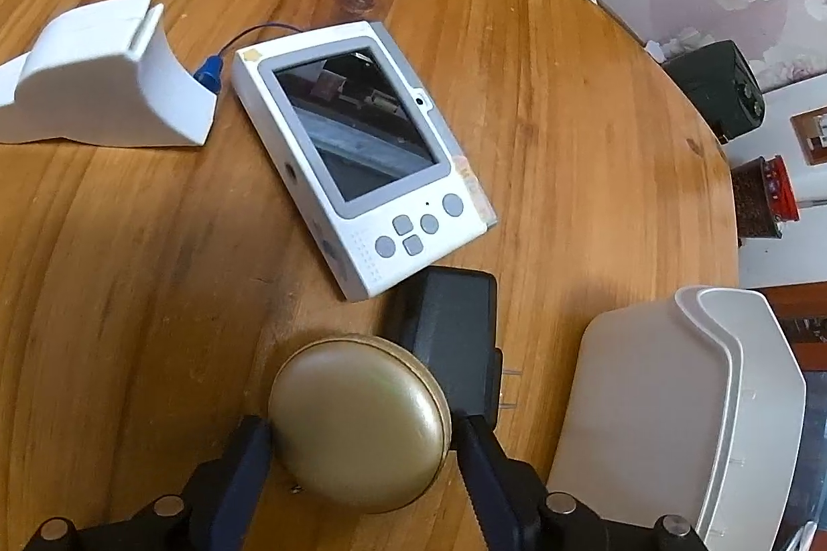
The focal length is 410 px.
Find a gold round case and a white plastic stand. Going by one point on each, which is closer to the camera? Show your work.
Gold round case: at (360, 430), depth ~ 10.4 cm
White plastic stand: at (91, 78), depth ~ 7.0 cm
Compare the depths: 7.0 < 10.4
Closer: white plastic stand
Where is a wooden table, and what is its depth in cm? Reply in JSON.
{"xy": [24, 340], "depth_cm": 9.9}
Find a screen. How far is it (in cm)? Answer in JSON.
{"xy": [360, 158], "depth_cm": 11.5}
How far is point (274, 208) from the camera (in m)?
0.131
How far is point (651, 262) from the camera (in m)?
0.208
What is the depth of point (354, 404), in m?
0.104
